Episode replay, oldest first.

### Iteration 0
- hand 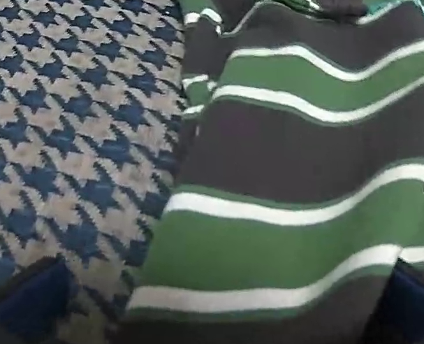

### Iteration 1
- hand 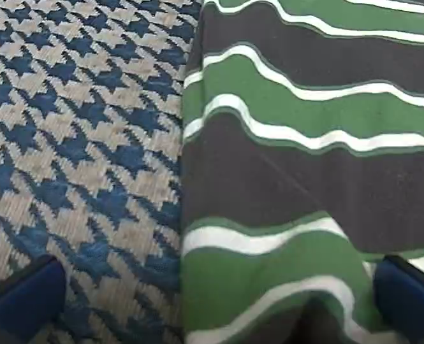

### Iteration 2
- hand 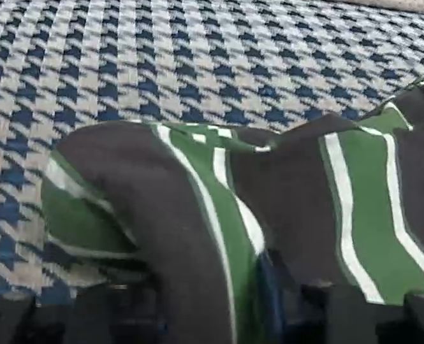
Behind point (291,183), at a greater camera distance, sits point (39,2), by 184 mm.
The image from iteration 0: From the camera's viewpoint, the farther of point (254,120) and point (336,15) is point (336,15).
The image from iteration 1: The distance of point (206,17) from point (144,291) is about 136 mm.
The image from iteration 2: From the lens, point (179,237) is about 125 mm away.
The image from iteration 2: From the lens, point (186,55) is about 315 mm away.
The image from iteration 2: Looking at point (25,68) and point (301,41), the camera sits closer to point (25,68).
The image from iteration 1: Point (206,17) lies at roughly 220 mm from the camera.
